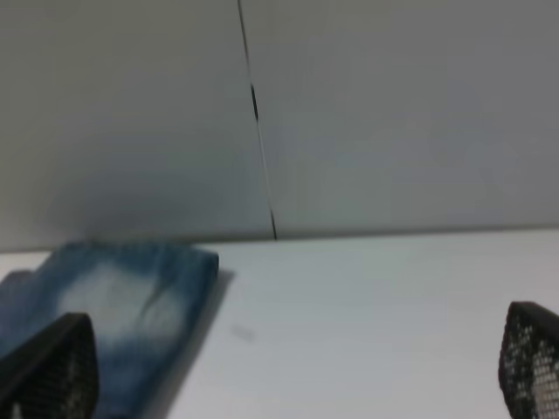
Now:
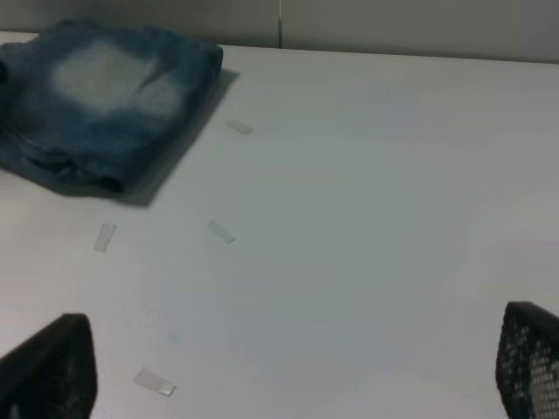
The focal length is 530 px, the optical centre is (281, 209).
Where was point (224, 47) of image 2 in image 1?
[220, 250]
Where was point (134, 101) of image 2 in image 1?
[138, 325]
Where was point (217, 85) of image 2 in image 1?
[216, 287]
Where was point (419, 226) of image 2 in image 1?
out of view
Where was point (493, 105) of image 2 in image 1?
[482, 278]
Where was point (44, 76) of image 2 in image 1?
[52, 308]
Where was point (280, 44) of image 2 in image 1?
[272, 235]
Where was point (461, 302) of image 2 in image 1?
out of view
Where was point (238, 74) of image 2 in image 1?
[235, 273]
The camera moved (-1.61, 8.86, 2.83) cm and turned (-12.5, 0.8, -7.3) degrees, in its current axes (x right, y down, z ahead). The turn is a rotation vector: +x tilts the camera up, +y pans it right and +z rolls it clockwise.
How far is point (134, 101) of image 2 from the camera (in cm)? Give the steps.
In image 1: (138, 325)
Lens distortion: small
Corrected for the turn = (138, 325) rotated by (12.5, -0.8, 7.3) degrees = (127, 189)
Shift in y = 189 − 101 = 88 px
Pixels from centre = 189 − 209 = -20 px
Depth = (focal length × move down − pixels from centre × move ahead) / shift = (530 × 8.86 − (-20) × 2.83) / 88 = (4695.8 − (-56.6)) / 88 = 4752.4 / 88 = 54.0 cm
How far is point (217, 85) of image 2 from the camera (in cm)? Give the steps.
In image 1: (216, 287)
Lens distortion: small
Corrected for the turn = (216, 287) rotated by (12.5, -0.8, 7.3) degrees = (207, 162)
Shift in y = 162 − 85 = 77 px
Pixels from centre = 162 − 209 = -47 px
Depth = (focal length × move down − pixels from centre × move ahead) / shift = (530 × 8.86 − (-47) × 2.83) / 77 = (4695.8 − (-133.01)) / 77 = 4828.81 / 77 = 62.7 cm
